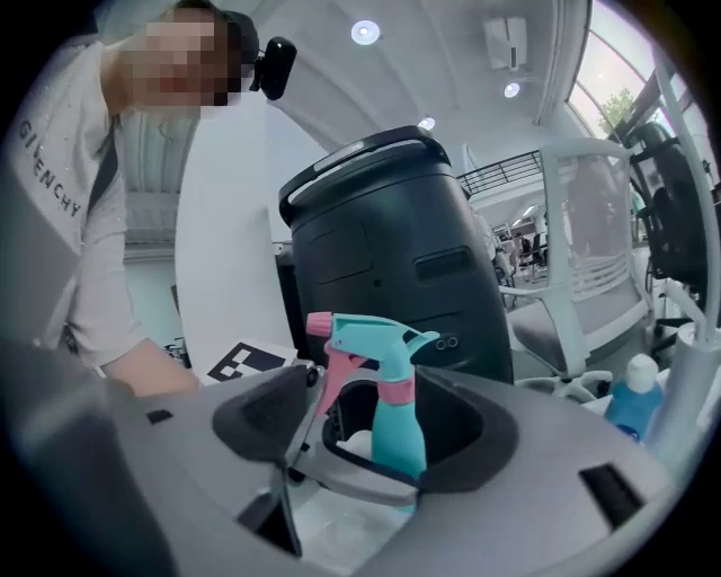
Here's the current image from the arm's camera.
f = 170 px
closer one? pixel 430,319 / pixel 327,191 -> Pixel 430,319.
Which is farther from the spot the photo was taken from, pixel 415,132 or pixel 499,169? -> Pixel 499,169.
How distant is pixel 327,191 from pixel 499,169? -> 6646 mm.
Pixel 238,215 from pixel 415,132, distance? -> 465 mm.
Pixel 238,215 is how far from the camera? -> 363 mm.
